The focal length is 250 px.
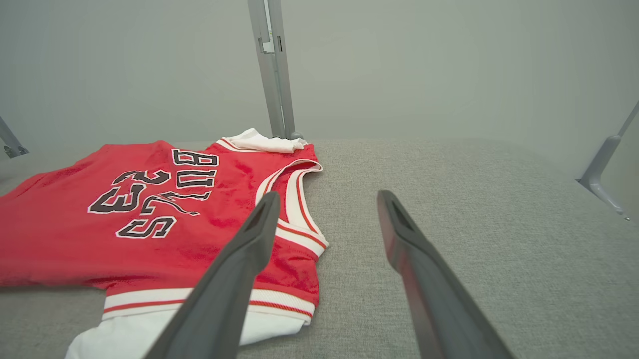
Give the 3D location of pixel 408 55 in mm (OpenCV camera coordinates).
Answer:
(216, -295, 583)

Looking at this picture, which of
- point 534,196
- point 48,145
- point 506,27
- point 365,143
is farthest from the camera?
point 48,145

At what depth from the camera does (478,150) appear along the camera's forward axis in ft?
1.240

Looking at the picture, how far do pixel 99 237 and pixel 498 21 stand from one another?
0.798 metres

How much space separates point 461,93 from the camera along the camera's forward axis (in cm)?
62.5

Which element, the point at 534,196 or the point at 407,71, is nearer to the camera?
the point at 534,196

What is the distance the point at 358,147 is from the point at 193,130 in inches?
21.93

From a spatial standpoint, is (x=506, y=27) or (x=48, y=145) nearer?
(x=506, y=27)

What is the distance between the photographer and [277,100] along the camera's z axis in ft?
2.174

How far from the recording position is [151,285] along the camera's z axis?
0.647ft

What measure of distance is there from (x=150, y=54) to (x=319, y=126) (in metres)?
0.470

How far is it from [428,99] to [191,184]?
0.601 metres

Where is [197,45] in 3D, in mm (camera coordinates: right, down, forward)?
(-295, -326, 592)

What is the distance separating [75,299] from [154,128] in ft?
2.141

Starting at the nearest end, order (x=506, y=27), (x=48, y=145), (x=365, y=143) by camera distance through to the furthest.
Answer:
(x=365, y=143) → (x=506, y=27) → (x=48, y=145)

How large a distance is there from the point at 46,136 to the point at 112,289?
3.089 feet

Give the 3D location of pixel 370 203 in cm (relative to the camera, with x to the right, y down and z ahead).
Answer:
(5.8, 2.8, 27.4)

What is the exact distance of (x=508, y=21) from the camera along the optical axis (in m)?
0.524

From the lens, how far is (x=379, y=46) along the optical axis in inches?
22.67

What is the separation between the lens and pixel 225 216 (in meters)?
0.253

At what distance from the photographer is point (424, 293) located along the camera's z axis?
0.067 m

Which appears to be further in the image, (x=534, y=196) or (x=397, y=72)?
(x=397, y=72)

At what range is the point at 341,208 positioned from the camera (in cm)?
26.9
